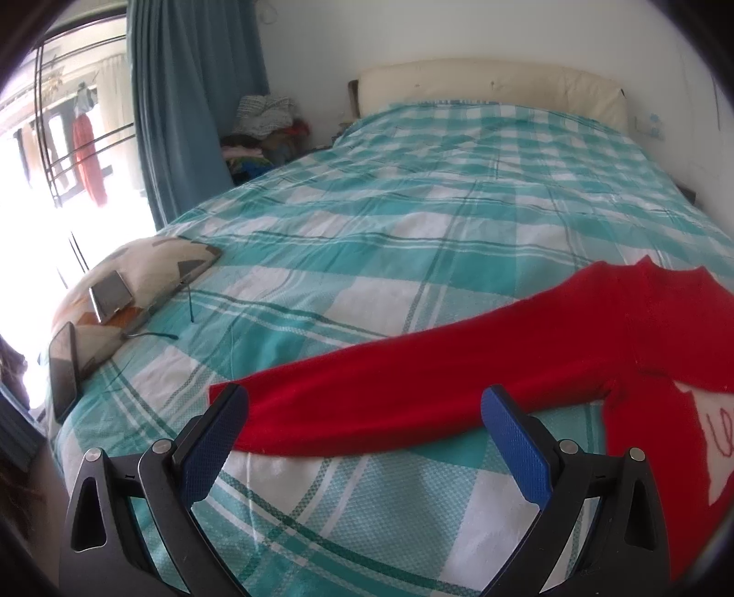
Q1. Tell which is farther away: the spot at (459, 447) or the spot at (237, 354).
A1. the spot at (237, 354)

Q2. Say how far the spot at (459, 80) is from the spot at (126, 350). Answer in cm.
A2. 171.4 cm

Q3. Depth to the spot at (126, 350), please. Answer in cm.
A3. 28.6 cm

Q4. Next: the spot at (506, 115) or the spot at (475, 181), which is closer to the camera?
A4. the spot at (475, 181)

Q5. Quick one: the spot at (145, 322) or the spot at (459, 80), which is farther out from the camera?
A5. the spot at (459, 80)

